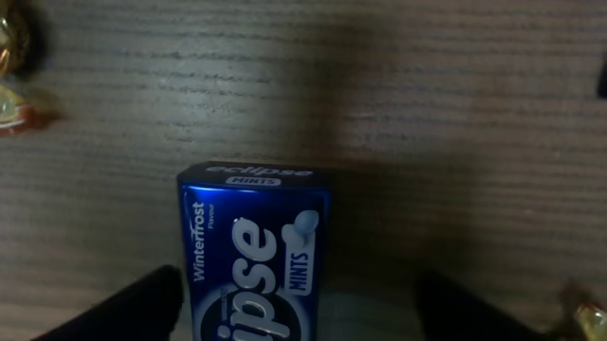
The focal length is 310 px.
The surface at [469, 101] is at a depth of 0.089 m.
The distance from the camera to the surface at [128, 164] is 0.095 m.
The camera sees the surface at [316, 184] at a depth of 0.077 m.
